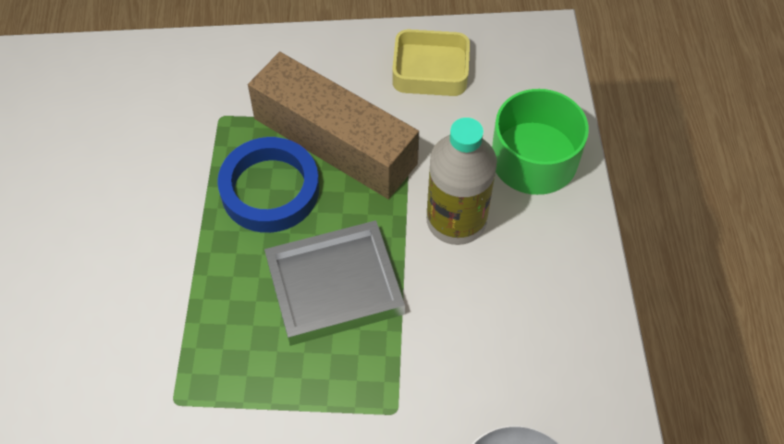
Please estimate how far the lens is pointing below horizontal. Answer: Approximately 60 deg
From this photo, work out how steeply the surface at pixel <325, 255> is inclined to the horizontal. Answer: Approximately 0 deg
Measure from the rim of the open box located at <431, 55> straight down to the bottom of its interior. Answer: Approximately 22mm
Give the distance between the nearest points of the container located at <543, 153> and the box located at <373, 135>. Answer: Approximately 79mm
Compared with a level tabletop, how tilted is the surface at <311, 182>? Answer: Approximately 1 deg
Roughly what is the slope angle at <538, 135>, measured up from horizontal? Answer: Approximately 0 deg
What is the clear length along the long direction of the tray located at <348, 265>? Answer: Approximately 99mm
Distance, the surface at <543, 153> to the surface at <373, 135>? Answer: Approximately 192mm
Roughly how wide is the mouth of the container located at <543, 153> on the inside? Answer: Approximately 90mm
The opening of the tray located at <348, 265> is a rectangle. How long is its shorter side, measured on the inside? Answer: Approximately 82mm
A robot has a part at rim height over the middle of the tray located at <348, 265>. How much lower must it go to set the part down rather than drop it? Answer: Approximately 12mm
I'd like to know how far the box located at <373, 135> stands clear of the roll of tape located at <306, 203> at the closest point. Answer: Approximately 10mm
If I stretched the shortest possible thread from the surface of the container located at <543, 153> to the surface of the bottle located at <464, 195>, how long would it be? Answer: Approximately 36mm
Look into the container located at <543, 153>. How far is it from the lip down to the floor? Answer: Approximately 56mm
